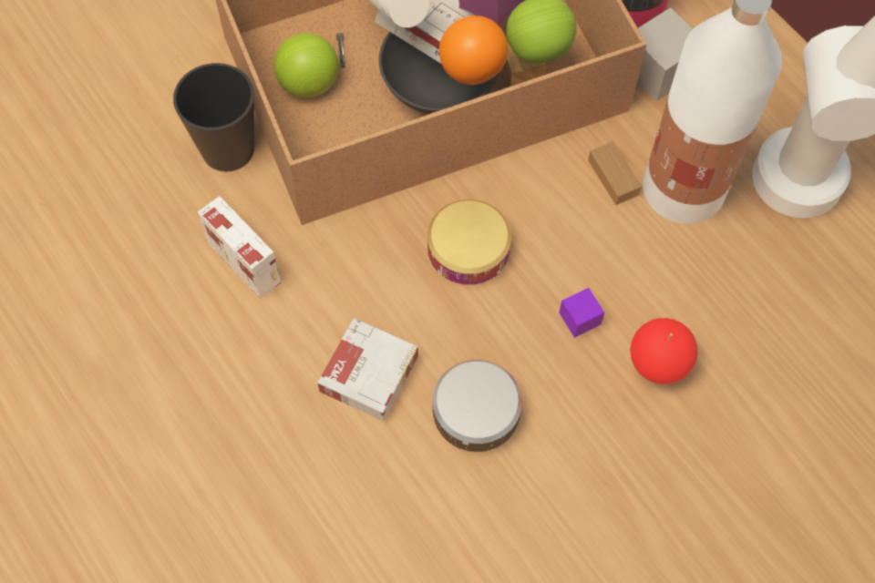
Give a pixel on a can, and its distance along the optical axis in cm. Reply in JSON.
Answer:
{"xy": [468, 241], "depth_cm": 124.9}

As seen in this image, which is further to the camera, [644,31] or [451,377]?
[644,31]

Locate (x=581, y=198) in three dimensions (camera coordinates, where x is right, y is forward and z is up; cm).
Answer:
(15.2, 131.1, 9.9)

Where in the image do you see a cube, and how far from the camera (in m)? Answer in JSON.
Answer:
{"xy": [581, 312], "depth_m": 1.220}

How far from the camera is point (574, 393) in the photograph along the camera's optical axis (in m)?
1.217

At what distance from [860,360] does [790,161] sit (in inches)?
8.33

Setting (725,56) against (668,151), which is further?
(668,151)

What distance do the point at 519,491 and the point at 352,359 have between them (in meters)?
0.205

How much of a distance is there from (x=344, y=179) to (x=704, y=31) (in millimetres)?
382

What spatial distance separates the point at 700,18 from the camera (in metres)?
1.413

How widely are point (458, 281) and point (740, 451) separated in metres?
0.323

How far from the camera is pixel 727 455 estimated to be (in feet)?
3.907

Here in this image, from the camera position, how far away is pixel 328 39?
4.572ft

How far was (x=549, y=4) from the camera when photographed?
49.43 inches

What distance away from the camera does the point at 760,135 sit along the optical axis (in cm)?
134.6

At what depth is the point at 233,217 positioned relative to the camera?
3.998 feet

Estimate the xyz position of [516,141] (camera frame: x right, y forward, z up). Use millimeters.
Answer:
(84, 1319, 159)

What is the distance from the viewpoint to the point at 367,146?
1211mm
